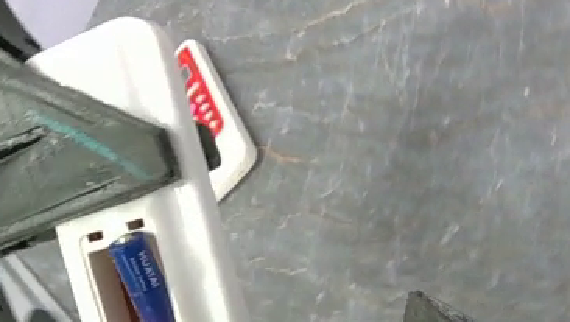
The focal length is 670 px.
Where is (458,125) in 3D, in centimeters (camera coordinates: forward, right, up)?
(34.4, 8.4, 1.7)

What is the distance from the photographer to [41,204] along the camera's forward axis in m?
0.176

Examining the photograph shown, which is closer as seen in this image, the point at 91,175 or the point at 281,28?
the point at 91,175

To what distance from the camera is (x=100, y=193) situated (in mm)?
169

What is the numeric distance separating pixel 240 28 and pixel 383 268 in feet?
0.736

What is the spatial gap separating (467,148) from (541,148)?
0.035m

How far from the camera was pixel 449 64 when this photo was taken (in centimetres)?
36.1

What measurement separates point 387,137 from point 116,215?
218 millimetres

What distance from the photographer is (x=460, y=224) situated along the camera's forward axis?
1.060 ft

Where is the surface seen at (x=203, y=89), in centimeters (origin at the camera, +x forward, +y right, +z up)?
(46.8, -5.7, 4.9)

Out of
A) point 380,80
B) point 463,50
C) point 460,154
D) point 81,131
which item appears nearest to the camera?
point 81,131

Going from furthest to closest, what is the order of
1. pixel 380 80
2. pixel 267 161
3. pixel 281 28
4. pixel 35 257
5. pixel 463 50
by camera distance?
pixel 35 257 → pixel 281 28 → pixel 267 161 → pixel 380 80 → pixel 463 50

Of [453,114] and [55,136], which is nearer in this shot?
[55,136]

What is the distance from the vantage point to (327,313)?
0.353 metres

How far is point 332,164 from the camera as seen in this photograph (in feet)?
1.273

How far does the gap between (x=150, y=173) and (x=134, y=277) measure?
0.096ft

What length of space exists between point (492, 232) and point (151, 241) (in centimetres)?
18.7

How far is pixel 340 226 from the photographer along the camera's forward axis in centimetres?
36.9

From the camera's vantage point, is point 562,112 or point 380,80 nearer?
point 562,112

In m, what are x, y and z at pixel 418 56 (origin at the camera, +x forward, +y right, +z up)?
(0.377, 0.070, 0.055)

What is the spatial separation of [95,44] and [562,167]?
0.690ft

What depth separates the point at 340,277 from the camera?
1.170 ft

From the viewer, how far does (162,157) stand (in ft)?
0.541
